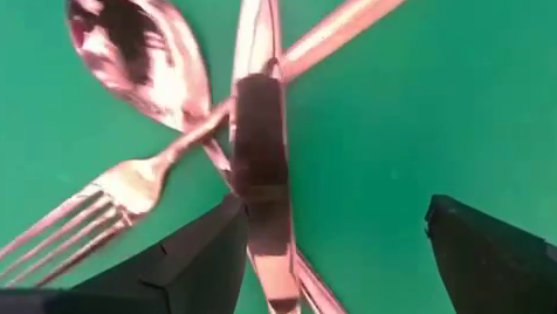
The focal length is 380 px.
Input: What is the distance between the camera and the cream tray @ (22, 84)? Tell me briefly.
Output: I can't spot any cream tray.
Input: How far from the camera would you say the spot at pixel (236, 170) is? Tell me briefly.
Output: Somewhere near 5.0 inches.
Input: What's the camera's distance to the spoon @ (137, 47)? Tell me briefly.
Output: Looks like 5.1 inches.
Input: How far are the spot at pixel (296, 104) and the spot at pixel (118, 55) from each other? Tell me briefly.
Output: approx 2.4 inches
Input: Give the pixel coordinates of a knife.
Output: (265, 147)
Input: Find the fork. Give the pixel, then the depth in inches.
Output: (107, 199), 5.5 inches
